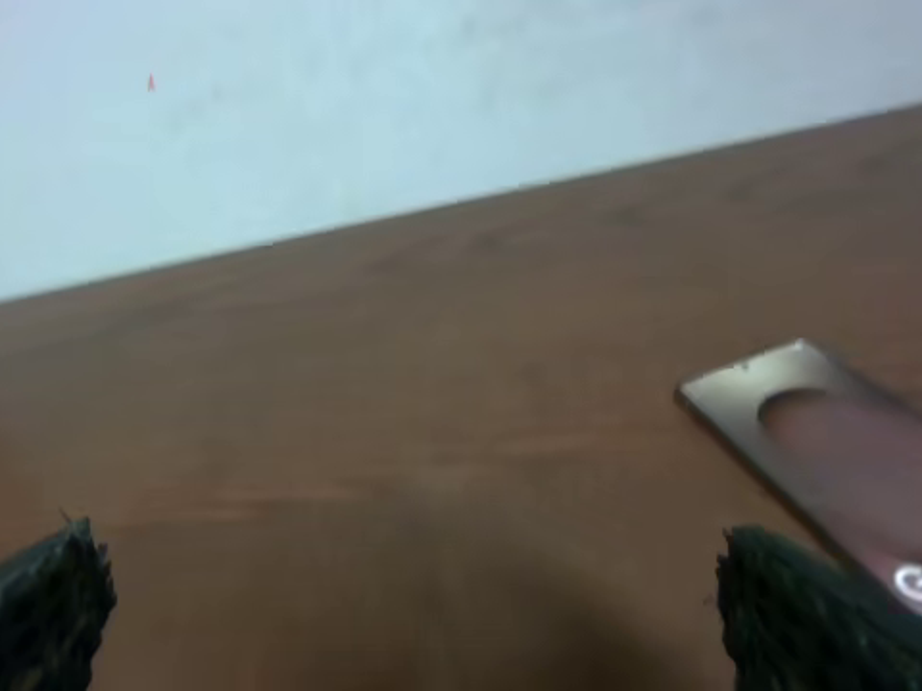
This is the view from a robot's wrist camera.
Prompt: you're the gripper. is the phone at (901, 498) less than 10 centimetres from your fingertips? True or false?
Response: false

